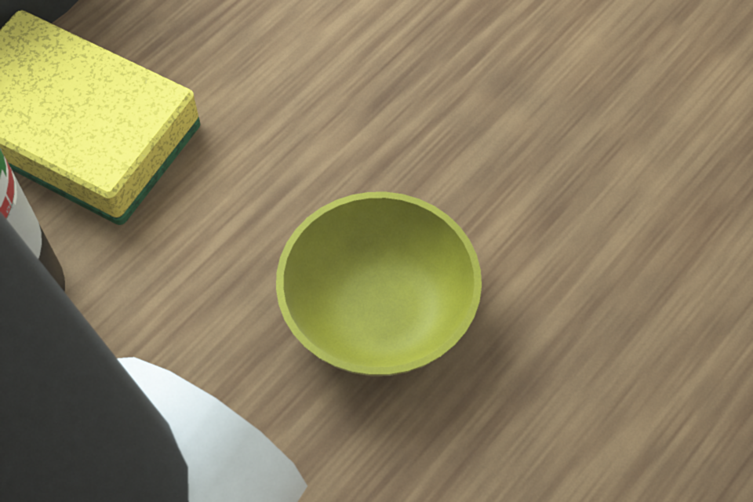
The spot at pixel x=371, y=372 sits 45.3 cm from the camera.
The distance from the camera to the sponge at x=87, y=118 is 51.3 cm.
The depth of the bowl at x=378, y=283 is 49.8 cm.
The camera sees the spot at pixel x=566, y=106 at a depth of 54.7 cm.
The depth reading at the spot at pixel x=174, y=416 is 29.5 cm.
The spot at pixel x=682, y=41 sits 56.5 cm from the camera.
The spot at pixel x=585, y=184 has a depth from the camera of 52.6 cm.
